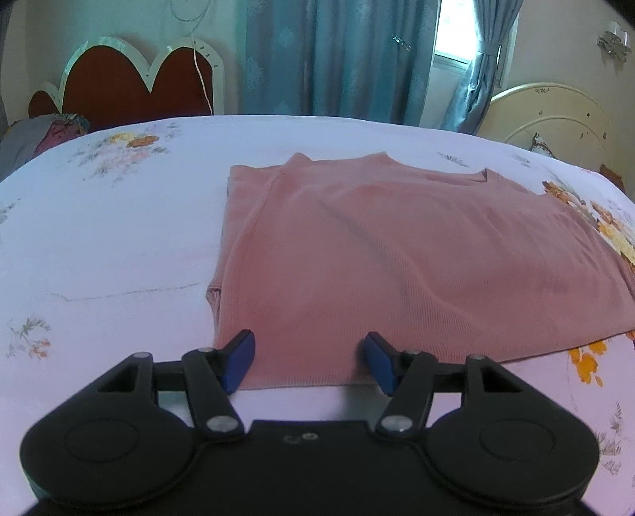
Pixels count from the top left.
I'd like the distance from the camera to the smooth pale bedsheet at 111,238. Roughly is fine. About 22 cm.
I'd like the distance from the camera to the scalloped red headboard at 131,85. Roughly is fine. About 108 cm.
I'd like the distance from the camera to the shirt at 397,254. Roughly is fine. About 20 cm.
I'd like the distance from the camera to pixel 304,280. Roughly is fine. About 18 cm.
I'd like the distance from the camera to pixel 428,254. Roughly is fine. About 21 cm.
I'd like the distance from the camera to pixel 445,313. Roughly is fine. About 17 cm.
